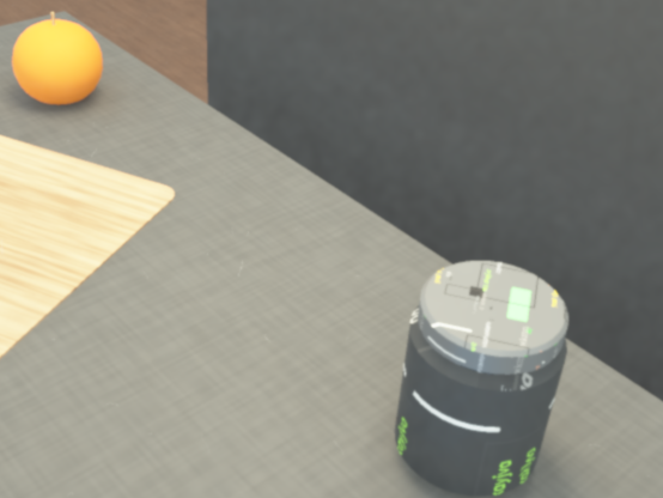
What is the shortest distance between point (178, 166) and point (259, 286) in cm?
15.7

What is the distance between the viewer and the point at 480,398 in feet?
1.413

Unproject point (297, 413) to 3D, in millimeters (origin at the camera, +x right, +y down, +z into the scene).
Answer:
(-19, 90, 515)

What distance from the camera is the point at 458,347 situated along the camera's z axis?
1.390 ft

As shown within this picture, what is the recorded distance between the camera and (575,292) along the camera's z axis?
80.7 cm

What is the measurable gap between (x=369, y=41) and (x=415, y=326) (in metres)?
0.490

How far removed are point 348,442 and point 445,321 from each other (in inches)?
4.20

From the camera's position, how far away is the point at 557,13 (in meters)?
0.716

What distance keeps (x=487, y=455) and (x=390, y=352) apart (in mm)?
120

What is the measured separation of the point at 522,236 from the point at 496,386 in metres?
0.419

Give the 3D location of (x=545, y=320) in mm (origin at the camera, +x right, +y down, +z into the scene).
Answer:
(99, 33, 438)

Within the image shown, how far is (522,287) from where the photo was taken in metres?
0.457

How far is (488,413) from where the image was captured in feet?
1.429

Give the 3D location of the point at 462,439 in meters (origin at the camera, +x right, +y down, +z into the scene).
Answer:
(0.062, 0.091, 0.449)

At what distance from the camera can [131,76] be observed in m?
0.831

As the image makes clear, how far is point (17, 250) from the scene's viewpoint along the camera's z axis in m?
0.613

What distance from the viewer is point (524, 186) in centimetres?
80.5
